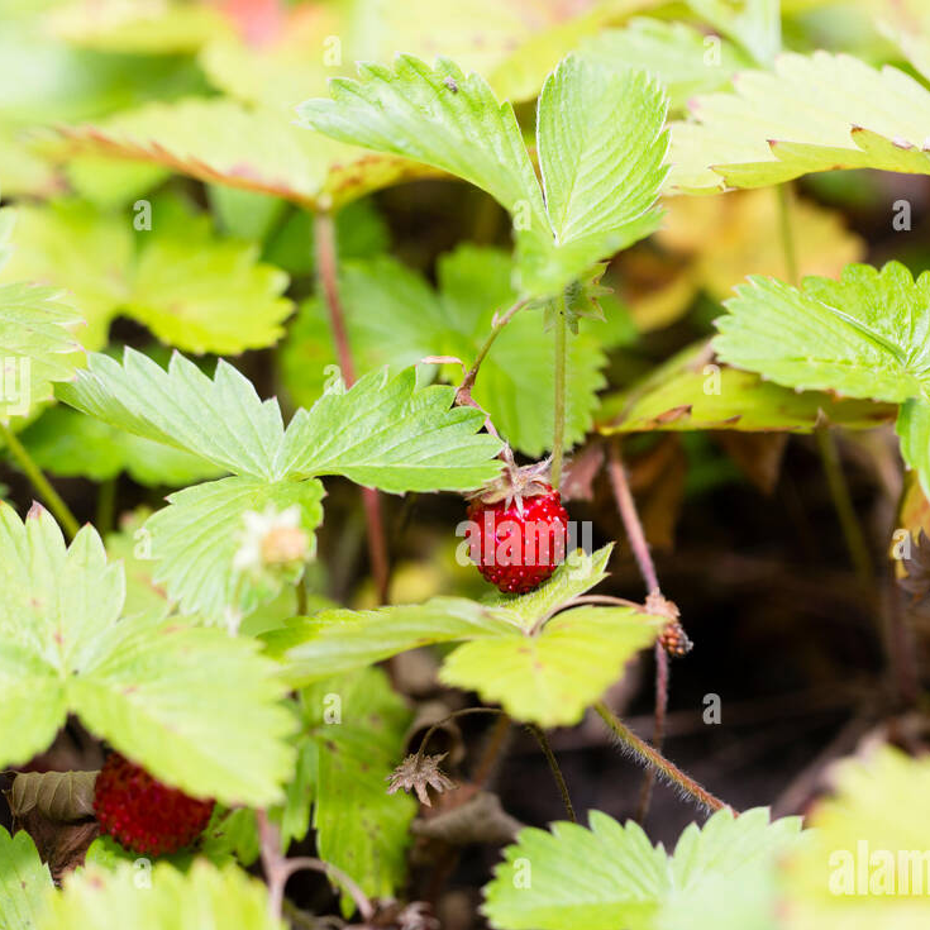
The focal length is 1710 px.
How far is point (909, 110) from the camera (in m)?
0.214
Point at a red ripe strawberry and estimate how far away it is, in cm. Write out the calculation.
Position in the image: (518, 529)
Endpoints: (509, 592), (524, 466)
Apparent size = sqrt((524 - 509)^2 + (592 - 466)^2) = 127 px
Actual size ≈ 1.4 cm
Distance = focal length * actual size / apparent size = 1710 * 1.4 / 127 = 18.9 cm
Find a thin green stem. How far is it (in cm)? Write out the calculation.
Position in the image: (349, 373)
Endpoints: (320, 209), (386, 601)
Apparent size = sqrt((386 - 320)^2 + (601 - 209)^2) = 398 px
Actual size ≈ 5.6 cm
Distance = focal length * actual size / apparent size = 1710 * 5.6 / 398 = 24.1 cm
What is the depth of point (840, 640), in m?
0.283
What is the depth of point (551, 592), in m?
0.191
